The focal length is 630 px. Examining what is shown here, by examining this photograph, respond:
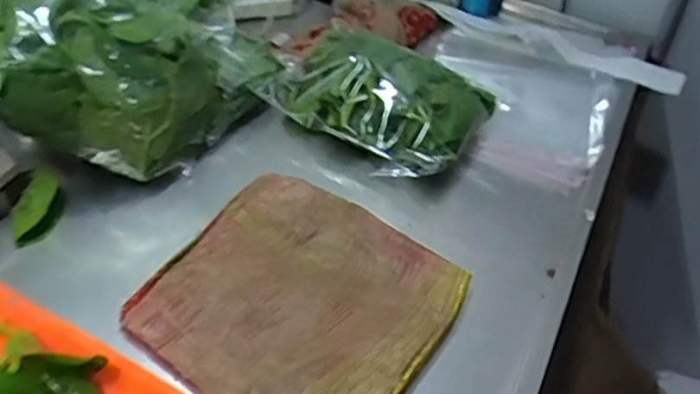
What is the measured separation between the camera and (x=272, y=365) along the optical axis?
0.547 meters

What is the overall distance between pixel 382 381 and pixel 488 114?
1.425 ft

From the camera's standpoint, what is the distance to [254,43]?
2.829 ft

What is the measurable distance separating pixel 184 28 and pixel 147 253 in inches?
10.79

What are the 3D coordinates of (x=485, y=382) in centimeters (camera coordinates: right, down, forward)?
(12.7, 17.4, 59.4)

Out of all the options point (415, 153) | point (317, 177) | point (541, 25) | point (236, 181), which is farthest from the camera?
point (541, 25)

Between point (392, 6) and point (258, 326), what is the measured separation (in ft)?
2.126

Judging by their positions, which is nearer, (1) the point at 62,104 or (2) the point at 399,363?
(2) the point at 399,363

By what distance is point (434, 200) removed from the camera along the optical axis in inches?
29.63

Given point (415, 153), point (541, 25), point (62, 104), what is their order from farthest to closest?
point (541, 25)
point (415, 153)
point (62, 104)

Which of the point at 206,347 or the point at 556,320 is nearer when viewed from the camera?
the point at 206,347

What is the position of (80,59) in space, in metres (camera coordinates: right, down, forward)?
(-0.267, -0.137, 0.628)

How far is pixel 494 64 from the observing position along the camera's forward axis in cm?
91.1

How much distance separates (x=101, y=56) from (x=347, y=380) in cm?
39.7

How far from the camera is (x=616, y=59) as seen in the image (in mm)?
968

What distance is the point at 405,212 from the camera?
30.57 inches

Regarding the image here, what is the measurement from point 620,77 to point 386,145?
433 millimetres

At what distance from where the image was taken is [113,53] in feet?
2.098

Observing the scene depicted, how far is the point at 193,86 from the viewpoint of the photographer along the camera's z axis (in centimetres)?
72.8

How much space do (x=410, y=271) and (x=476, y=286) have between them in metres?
0.069

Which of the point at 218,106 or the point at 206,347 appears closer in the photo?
the point at 206,347

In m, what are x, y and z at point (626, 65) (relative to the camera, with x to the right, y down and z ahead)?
(0.421, -0.201, 0.966)

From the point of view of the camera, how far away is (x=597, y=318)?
1196 mm
